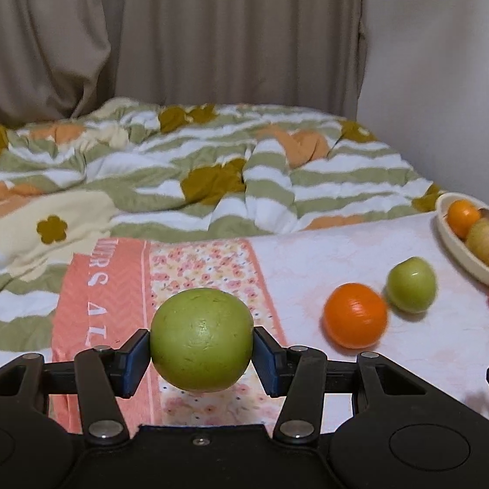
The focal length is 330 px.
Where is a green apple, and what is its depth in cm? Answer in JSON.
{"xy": [411, 288], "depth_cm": 25.6}
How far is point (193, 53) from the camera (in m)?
1.145
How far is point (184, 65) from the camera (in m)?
1.180
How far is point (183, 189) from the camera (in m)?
0.731
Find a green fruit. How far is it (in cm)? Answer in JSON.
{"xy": [201, 340], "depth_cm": 12.6}
